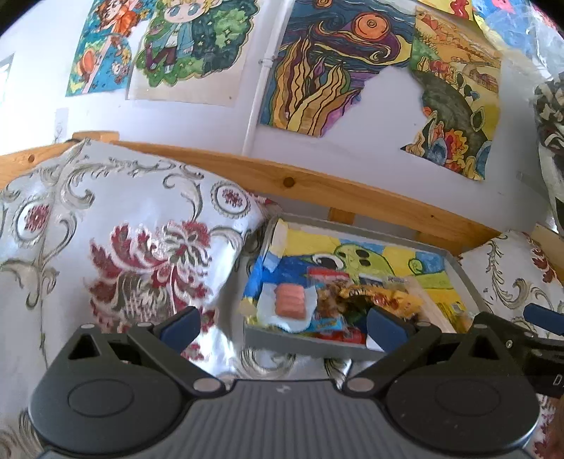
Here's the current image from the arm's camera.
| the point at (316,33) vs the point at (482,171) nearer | The point at (316,33) |
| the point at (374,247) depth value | 45.8 centimetres |
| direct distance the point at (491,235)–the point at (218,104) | 65.6 centimetres |
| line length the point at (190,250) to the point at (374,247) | 32.1 centimetres |
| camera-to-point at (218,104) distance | 45.7 centimetres |
